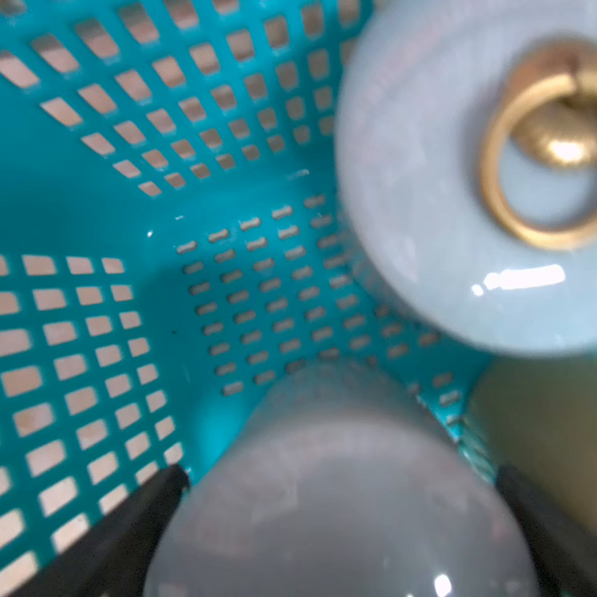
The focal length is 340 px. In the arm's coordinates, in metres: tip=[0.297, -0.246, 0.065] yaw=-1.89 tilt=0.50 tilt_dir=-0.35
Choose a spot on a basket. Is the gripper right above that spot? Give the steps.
Basket: pixel (97, 259)
Where the gripper would land: (330, 421)
Offset right in the picture ≈ -0.085 m
Offset up in the picture ≈ 0.063 m
Picture right, in the arm's axes = (cos(yaw), sin(yaw)) = (cos(-1.89), sin(-1.89)) = (-0.314, -0.949)
Picture up, in the arm's axes = (-sin(yaw), cos(yaw)) = (0.949, -0.314)
Move = offset right * picture right + offset up * picture up = -0.085 * (-0.314, -0.949) + 0.063 * (0.949, -0.314) = (0.086, 0.061) m
Goal = tip + move = (0.297, -0.246) + (0.086, 0.061) = (0.383, -0.185) m
Distance to move = sqrt(0.086^2 + 0.061^2) = 0.105 m
Lined up (within 0.02 m)? 0.105 >= 0.02, so no
